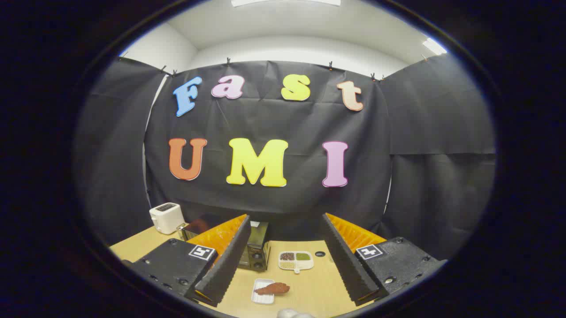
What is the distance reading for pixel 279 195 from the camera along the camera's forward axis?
79.5 cm

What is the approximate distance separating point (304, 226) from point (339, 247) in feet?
2.62

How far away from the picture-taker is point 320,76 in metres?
0.88

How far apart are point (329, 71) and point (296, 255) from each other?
1448mm

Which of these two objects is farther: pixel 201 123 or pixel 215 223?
pixel 201 123

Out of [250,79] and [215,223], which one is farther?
[250,79]

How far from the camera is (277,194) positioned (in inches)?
31.32

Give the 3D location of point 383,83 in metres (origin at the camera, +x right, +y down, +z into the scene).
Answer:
(0.866, -0.805, 0.856)

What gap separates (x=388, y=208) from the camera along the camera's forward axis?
0.80 meters

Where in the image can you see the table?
(319, 287)

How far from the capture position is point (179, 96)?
0.76m

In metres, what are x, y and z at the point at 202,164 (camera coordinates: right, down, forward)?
(-0.530, 0.022, 0.783)

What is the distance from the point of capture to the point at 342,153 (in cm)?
81.5

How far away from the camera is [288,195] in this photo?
2.608 feet

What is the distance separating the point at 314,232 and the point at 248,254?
1.737ft

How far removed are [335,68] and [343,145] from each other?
788 mm

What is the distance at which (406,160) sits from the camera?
0.71 meters

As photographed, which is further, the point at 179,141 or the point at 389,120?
the point at 389,120
